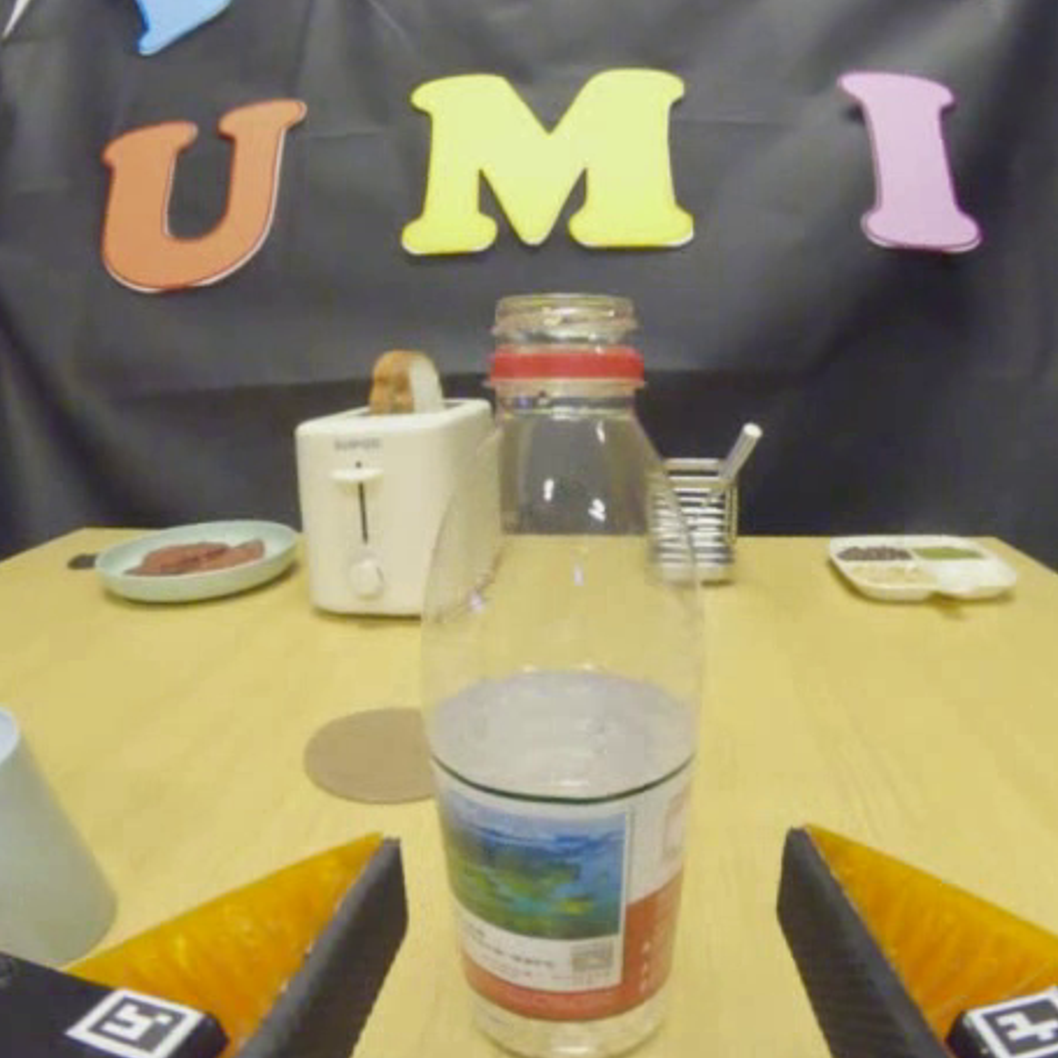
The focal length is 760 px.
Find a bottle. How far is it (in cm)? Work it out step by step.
Pixel: (563, 596)
Endpoints: (426, 678), (698, 678)
Apparent size = 698 - 426 = 272 px
Real size ≈ 5.5 cm
Depth = focal length * real size / apparent size = 760 * 5.5 / 272 = 15.4 cm
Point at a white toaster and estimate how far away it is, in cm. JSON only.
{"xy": [377, 456], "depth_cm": 50.4}
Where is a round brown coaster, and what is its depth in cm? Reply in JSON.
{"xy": [368, 766], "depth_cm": 33.8}
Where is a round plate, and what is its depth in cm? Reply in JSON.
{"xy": [203, 584], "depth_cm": 58.7}
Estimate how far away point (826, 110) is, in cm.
74.1
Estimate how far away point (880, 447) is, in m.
0.826
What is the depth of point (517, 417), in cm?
15.1
